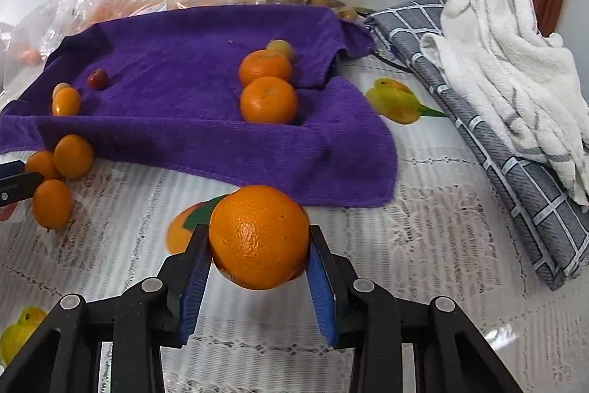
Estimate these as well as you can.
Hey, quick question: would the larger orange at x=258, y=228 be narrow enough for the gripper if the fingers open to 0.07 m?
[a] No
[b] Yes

[b]

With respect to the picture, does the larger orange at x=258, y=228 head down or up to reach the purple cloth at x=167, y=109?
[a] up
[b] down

[a]

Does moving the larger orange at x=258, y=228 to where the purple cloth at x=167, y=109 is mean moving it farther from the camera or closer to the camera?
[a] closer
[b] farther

[b]

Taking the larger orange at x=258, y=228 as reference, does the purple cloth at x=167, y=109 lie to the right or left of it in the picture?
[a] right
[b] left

[b]

